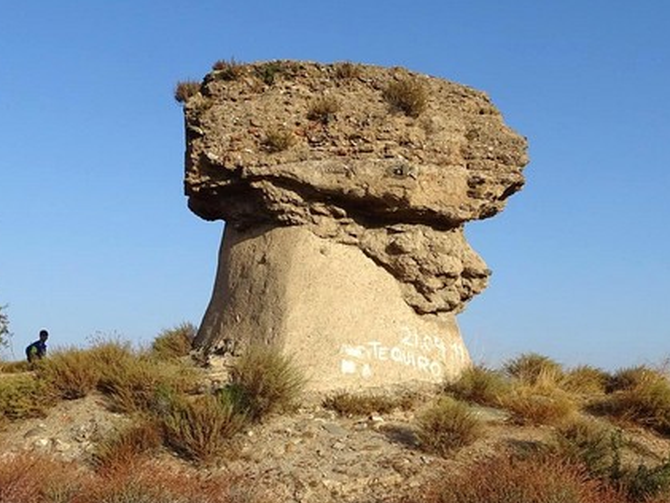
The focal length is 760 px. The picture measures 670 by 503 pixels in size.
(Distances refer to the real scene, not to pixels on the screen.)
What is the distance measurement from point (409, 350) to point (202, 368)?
255 centimetres

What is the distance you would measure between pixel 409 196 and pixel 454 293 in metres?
1.50

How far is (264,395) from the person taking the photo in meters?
8.20

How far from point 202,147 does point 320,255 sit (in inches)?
78.4

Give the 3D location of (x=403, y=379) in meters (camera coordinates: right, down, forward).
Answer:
(0.84, 1.56, 9.14)

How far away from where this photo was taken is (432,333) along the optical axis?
9673 mm

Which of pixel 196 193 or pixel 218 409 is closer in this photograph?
pixel 218 409

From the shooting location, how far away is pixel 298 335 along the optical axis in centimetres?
884

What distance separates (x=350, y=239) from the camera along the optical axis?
9.50 metres

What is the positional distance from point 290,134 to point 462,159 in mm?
2263

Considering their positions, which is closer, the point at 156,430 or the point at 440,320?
the point at 156,430

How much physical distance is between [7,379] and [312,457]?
4.29 m

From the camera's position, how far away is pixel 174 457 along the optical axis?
7.49 m

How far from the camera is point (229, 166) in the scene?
9.33m

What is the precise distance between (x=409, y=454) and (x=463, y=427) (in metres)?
0.69

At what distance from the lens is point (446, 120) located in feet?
32.4

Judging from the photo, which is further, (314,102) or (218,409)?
(314,102)

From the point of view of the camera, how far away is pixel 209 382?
879 centimetres

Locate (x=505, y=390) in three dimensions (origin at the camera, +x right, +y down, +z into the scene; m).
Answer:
(2.13, 1.73, 9.31)

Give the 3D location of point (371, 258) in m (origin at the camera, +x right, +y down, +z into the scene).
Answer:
(0.47, 0.09, 9.57)

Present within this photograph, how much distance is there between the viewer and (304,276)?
29.9 ft
